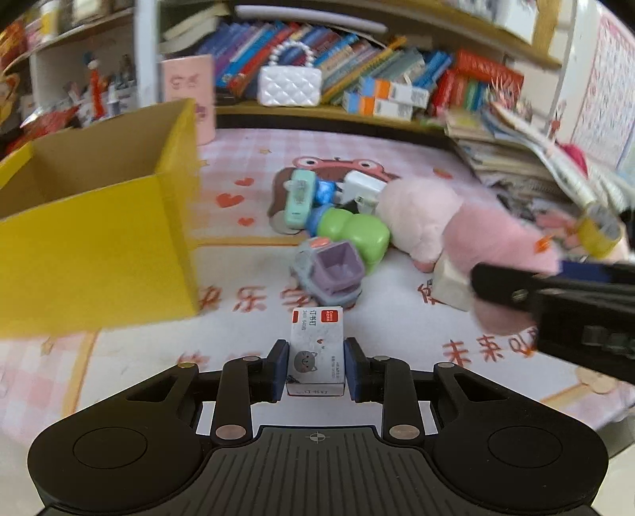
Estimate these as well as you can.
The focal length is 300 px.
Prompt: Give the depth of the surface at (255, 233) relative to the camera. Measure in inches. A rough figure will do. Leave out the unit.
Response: 11

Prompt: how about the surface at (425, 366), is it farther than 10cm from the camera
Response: yes

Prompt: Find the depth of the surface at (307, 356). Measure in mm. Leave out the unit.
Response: 140

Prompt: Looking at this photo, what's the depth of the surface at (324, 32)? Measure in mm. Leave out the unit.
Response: 463

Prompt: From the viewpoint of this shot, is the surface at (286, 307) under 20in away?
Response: yes

